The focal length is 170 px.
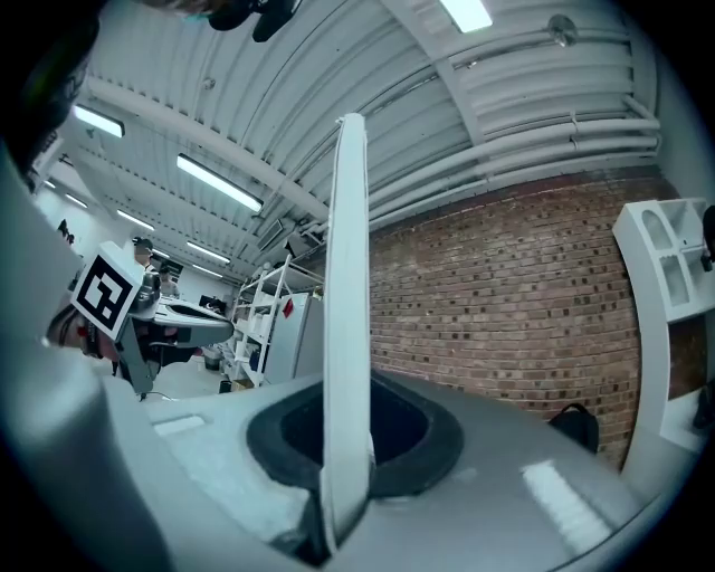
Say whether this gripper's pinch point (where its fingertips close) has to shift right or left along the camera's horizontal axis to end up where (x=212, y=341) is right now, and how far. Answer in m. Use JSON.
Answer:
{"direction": "left", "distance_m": 0.173}

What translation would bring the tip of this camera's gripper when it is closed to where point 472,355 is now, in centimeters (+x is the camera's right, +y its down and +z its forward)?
(76.7, 39.9, 82.0)

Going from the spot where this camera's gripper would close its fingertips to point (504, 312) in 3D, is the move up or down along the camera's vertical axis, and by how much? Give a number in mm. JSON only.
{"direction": "down", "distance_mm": 112}

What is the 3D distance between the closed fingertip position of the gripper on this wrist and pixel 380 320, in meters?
1.479

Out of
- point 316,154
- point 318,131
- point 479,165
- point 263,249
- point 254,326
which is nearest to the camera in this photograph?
point 479,165

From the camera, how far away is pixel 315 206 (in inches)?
84.34

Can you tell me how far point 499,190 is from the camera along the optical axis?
3.544 ft

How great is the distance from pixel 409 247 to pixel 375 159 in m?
1.000

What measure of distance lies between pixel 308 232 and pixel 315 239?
14.3 cm

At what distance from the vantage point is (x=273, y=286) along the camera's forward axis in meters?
2.837

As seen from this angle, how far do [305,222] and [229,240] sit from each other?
2.662m

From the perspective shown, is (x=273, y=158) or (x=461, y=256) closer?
(x=461, y=256)

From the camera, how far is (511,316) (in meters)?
0.831

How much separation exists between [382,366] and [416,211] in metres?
1.590

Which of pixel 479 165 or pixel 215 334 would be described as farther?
pixel 479 165

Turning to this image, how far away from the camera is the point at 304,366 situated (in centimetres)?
128.2

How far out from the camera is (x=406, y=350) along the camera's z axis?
4.157 ft

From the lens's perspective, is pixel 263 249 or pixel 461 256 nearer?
pixel 461 256

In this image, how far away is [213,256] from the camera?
3.987 meters

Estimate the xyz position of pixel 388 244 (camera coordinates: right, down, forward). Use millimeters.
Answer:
(363, -471, 1814)

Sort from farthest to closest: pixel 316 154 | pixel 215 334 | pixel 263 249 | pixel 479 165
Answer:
pixel 263 249 → pixel 316 154 → pixel 479 165 → pixel 215 334

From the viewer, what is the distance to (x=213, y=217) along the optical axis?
2.760m

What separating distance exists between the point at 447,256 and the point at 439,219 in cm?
42.2

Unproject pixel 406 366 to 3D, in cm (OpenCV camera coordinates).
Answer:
(39.5, 62.8, 121.3)

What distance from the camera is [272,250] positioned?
333.4 centimetres

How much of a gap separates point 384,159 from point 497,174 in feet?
3.529

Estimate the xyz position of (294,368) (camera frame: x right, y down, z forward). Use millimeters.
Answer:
(-483, 646, 1217)
